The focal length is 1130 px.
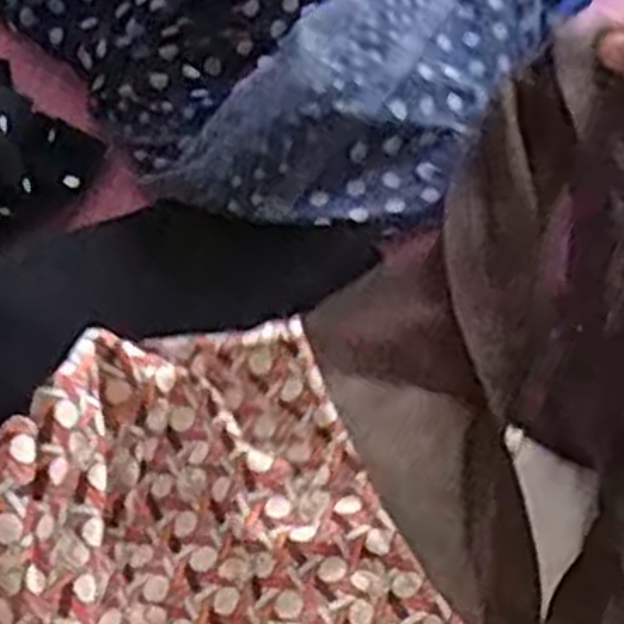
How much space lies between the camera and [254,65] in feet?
1.92

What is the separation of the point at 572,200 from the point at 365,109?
0.11 metres

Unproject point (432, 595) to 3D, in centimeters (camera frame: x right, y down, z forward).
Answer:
(4.5, 10.5, 42.0)

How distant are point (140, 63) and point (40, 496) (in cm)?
25.2

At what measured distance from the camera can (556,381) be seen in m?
0.48

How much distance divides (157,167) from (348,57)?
110 millimetres

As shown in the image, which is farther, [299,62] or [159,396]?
[299,62]

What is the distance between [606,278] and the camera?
0.50m

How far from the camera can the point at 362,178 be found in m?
0.56

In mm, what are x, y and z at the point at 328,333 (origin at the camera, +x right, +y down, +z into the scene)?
(7, 9, 497)

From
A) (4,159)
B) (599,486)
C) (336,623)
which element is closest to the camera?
(336,623)

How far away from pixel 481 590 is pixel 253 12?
1.043 feet

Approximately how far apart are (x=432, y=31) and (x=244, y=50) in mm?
101

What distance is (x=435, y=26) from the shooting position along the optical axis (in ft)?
1.98

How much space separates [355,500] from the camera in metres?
0.44

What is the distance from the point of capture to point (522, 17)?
0.64m

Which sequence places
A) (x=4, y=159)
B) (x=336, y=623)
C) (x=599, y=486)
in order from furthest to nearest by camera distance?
(x=4, y=159)
(x=599, y=486)
(x=336, y=623)

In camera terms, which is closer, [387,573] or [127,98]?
[387,573]

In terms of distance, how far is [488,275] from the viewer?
0.50 meters

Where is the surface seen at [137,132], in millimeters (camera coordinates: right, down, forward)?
(-88, -91, 579)

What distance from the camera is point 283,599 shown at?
0.42 m

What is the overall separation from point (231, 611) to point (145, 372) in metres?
0.10
